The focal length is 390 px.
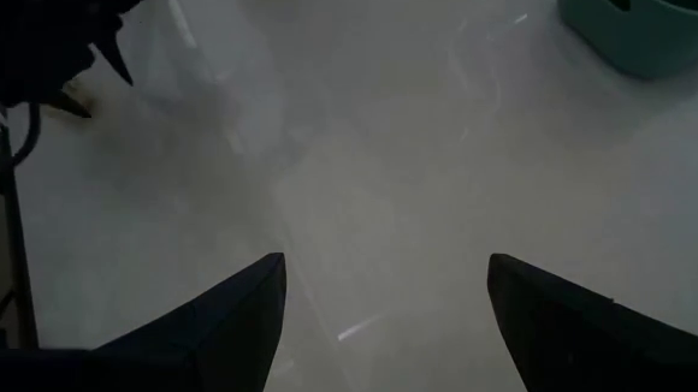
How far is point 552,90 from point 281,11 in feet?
0.924

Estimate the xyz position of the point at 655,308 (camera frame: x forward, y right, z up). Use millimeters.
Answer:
(243, 195, -72)

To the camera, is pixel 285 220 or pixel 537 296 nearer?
pixel 537 296

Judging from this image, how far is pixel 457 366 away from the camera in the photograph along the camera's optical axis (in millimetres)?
255

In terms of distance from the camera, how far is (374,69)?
1.193 feet

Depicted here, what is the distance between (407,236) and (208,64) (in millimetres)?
279

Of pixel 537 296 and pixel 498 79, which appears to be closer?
pixel 537 296

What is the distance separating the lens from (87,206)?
0.377 metres

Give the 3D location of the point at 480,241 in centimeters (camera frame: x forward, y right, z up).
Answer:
(28.4, 9.6, -3.3)

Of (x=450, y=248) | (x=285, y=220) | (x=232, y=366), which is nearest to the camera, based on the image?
(x=232, y=366)

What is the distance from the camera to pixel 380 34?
378 mm

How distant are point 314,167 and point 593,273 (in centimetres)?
22.3

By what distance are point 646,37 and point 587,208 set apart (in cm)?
12.3

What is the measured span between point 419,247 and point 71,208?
334 millimetres

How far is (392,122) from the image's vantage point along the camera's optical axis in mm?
339

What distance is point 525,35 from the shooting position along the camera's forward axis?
34.2 centimetres

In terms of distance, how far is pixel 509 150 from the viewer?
30.6 centimetres

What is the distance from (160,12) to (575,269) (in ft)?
1.638

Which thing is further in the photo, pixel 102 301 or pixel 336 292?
pixel 102 301

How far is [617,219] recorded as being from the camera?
0.269 m

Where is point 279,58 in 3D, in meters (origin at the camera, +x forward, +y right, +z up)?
(0.394, -0.069, 0.138)

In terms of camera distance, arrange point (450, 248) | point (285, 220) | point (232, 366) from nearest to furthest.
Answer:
point (232, 366)
point (450, 248)
point (285, 220)

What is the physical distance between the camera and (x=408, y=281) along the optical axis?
11.18 inches
